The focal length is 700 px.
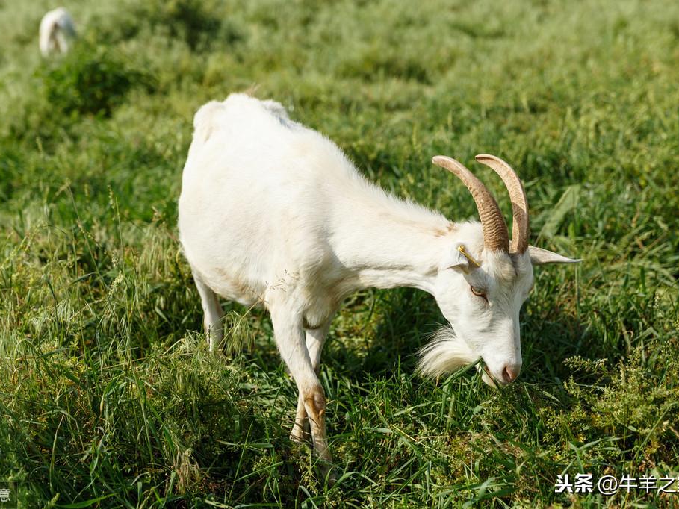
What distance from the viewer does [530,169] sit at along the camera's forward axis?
234 inches

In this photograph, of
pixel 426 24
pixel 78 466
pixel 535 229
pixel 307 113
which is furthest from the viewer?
pixel 426 24

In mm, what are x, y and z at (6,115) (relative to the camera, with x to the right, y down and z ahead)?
(-3587, -1500, 7486)

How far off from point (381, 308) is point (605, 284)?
5.09ft

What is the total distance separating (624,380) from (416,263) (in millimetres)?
1188

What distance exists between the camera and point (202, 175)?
4.18m

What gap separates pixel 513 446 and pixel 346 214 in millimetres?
1383

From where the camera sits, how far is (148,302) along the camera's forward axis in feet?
14.2

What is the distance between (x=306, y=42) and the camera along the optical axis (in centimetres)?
999

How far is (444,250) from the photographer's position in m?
3.30

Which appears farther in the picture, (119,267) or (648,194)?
(648,194)

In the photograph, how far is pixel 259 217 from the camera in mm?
3740

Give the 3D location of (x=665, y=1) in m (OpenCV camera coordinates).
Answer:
(4.96, -3.86, 10.75)

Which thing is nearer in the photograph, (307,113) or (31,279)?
(31,279)

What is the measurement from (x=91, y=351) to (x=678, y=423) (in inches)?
121

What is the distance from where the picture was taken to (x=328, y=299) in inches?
145

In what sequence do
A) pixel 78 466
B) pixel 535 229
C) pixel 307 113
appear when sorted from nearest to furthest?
pixel 78 466
pixel 535 229
pixel 307 113

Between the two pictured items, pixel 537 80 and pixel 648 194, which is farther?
pixel 537 80

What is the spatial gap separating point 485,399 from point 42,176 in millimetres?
4317

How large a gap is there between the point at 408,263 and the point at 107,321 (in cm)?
176

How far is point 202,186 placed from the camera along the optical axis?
13.5ft

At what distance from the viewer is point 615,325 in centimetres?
423

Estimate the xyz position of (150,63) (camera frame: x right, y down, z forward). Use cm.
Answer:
(-234, -238, 865)
